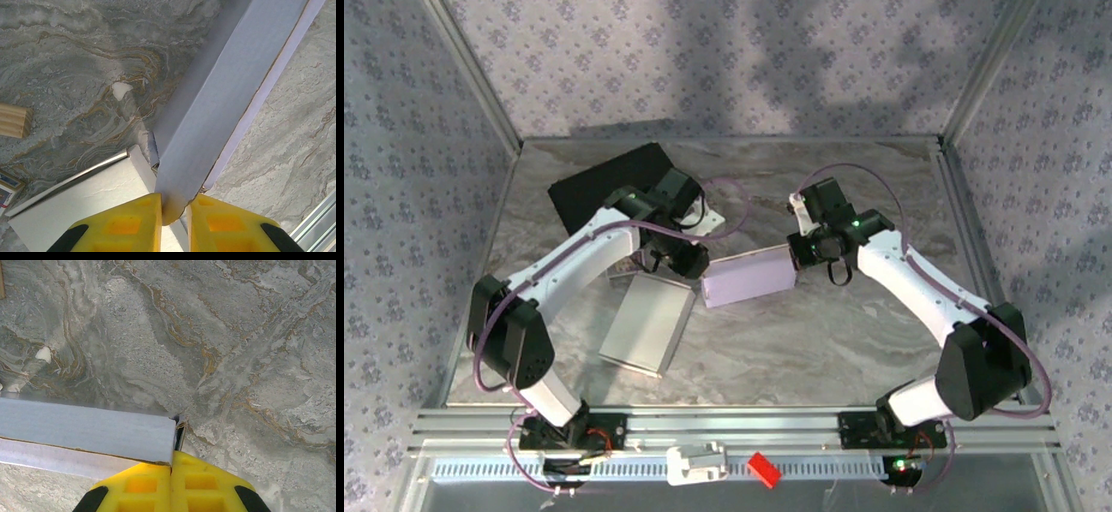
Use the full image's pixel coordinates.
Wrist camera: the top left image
[request] Is the wooden block at column 13, row 120 rightward of where the gripper currently is? (yes/no)
[reply] no
[request] What distance along the pointing axis separates the jaws from the wooden block at column 13, row 120?
[reply] about 0.109 m
